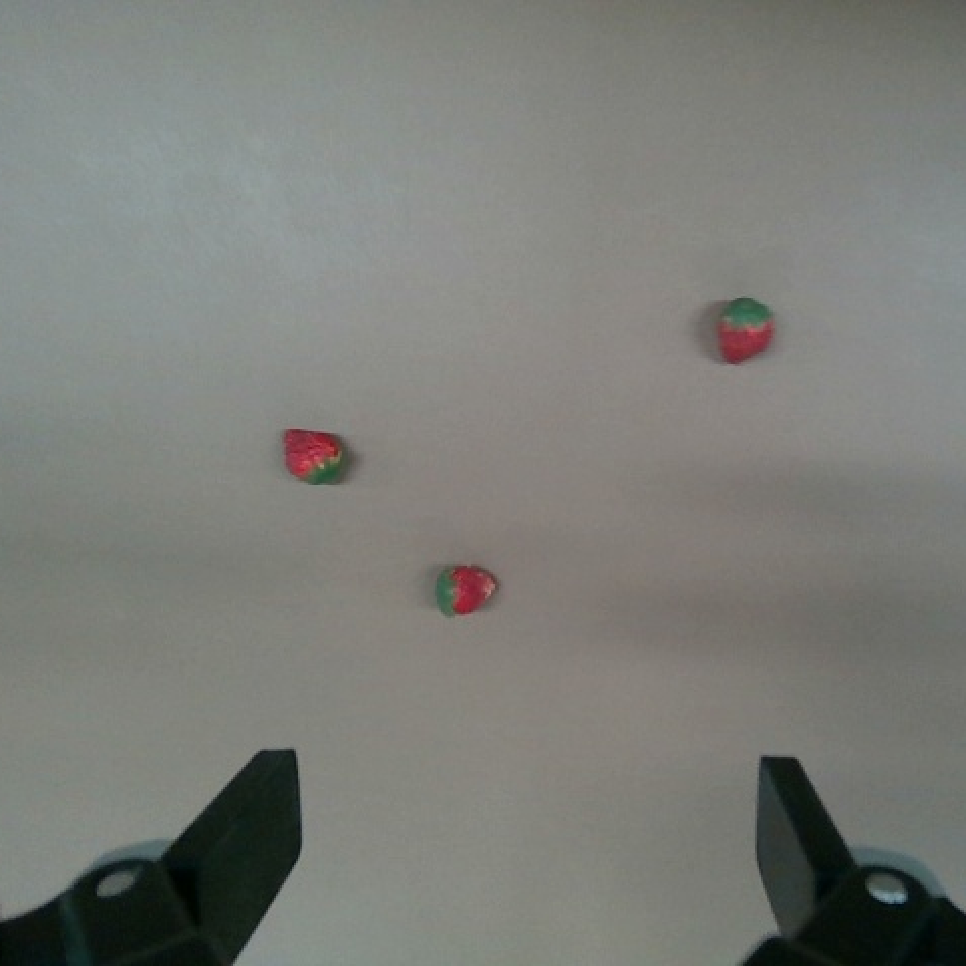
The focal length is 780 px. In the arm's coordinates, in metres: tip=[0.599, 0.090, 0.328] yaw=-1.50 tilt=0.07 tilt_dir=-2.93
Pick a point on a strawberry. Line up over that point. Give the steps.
Strawberry: pixel (745, 331)
Going straight down, the gripper lands at: (558, 484)
Gap right in the picture ≈ 0.108 m
Gap up in the picture ≈ 0.092 m
Picture right, in the arm's axes = (cos(yaw), sin(yaw)) = (cos(-1.50), sin(-1.50)) = (0.071, -0.997)
Picture up, in the arm's axes = (-sin(yaw), cos(yaw)) = (0.997, 0.071)
Move = gap right · picture right + gap up · picture up = 0.108 · (0.071, -0.997) + 0.092 · (0.997, 0.071) = (0.099, -0.101) m
Goal = tip + move = (0.599, 0.090) + (0.099, -0.101) = (0.698, -0.011) m
Distance to move = √(0.099² + (-0.101)²) = 0.141 m
Already lined up (within 0.02 m)? 0.141 ≥ 0.02, so no
